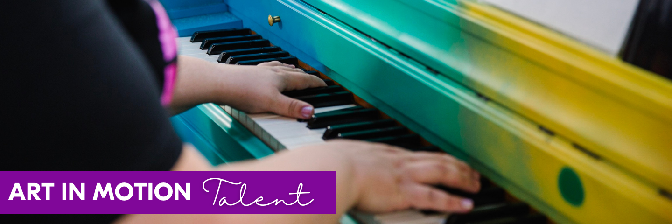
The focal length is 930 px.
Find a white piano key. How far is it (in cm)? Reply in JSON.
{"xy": [302, 141], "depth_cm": 98.0}
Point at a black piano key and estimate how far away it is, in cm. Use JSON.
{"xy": [342, 117], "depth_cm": 103.3}
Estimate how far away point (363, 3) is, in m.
1.075
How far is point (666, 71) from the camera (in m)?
0.787
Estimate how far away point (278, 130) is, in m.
1.011
